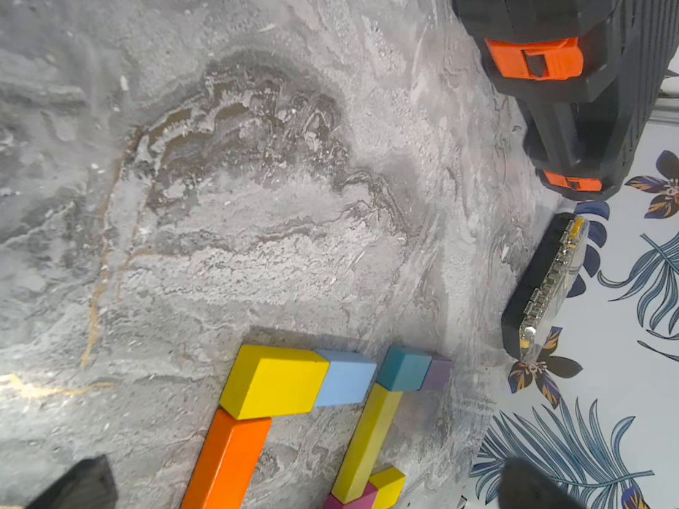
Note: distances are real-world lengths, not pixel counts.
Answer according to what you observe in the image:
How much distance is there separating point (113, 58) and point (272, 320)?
13.1 cm

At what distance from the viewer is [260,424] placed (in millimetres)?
204

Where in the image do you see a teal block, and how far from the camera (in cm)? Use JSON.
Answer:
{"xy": [404, 367], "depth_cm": 32.5}

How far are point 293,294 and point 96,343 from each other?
0.10m

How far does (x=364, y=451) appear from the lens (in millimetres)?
320

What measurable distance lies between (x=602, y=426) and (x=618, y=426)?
0.85 inches

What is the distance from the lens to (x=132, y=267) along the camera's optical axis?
140 millimetres

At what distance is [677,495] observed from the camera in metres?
0.65

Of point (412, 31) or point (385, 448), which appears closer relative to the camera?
point (412, 31)

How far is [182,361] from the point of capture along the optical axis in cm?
17.1

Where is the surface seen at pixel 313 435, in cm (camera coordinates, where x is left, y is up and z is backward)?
(1.9, -11.4, -27.8)

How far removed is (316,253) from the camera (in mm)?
221

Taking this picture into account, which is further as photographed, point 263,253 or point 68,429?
point 263,253

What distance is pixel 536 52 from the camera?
0.802ft

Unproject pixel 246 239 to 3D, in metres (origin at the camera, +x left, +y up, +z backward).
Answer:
(0.042, 0.006, -0.179)

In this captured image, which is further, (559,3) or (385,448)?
(385,448)

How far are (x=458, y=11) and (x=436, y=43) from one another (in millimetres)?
20

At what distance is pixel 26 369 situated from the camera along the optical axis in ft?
0.40
